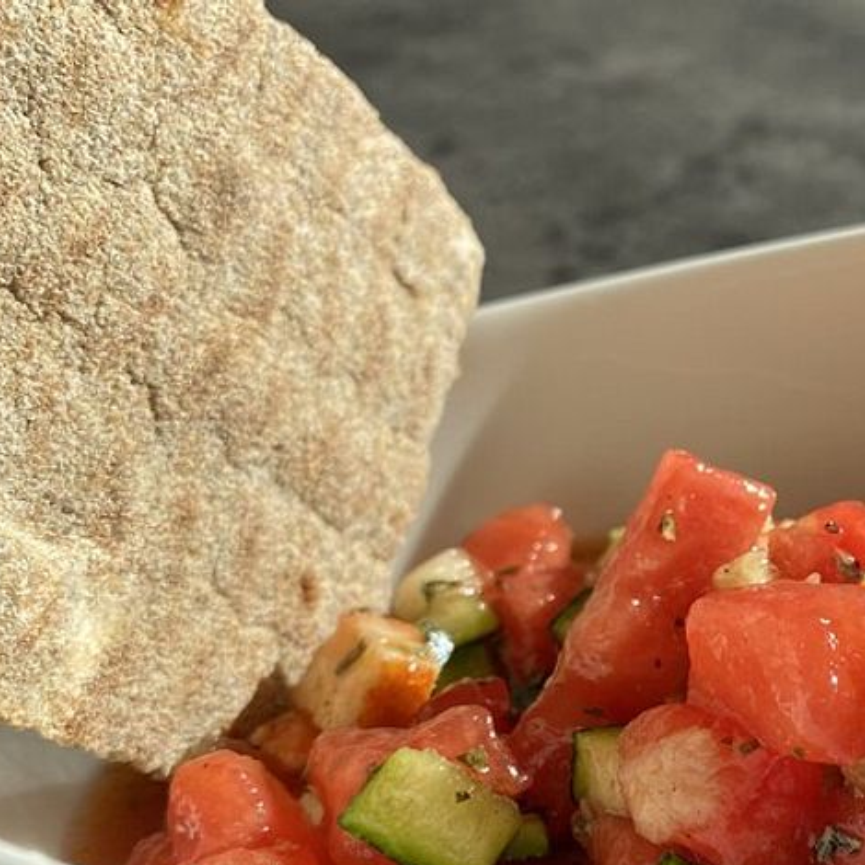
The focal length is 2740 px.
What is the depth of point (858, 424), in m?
0.311
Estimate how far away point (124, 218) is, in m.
0.249
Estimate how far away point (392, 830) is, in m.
0.243
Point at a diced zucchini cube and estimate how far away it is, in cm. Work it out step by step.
Location: (433, 819)
Edges: (361, 786), (505, 849)
Span in the image = √((505 − 361)² + (849 − 786)²) = 157 px
Actual span ≈ 1.4 cm
Distance = focal length × actual span / span in the image = 2740 × 1.4 / 157 = 24.4 cm
